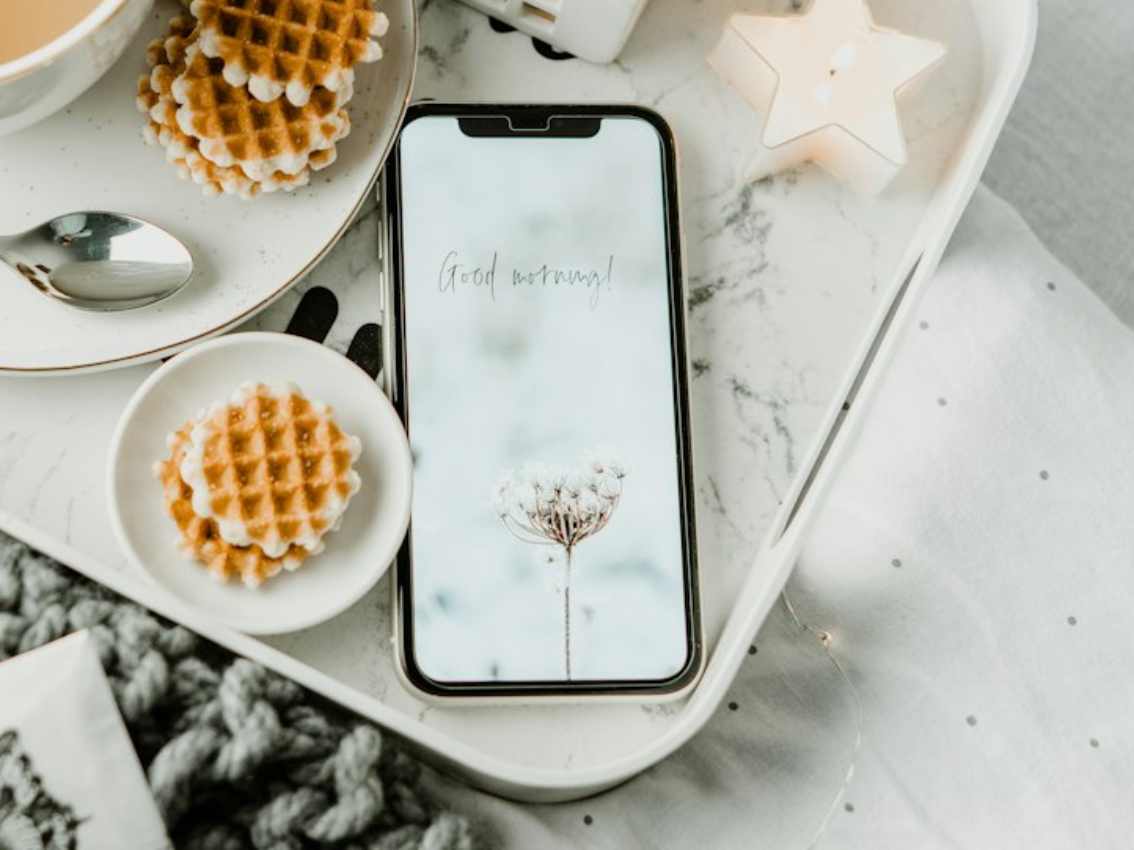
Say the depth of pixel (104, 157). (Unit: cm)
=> 60.7 cm
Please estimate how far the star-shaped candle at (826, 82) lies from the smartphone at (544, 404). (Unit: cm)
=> 10.7 cm
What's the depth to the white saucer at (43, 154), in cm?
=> 60.5 cm
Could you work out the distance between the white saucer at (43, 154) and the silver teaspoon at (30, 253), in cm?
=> 2.7 cm
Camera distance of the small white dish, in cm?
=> 58.1 cm
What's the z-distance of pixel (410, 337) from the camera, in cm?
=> 60.6 cm
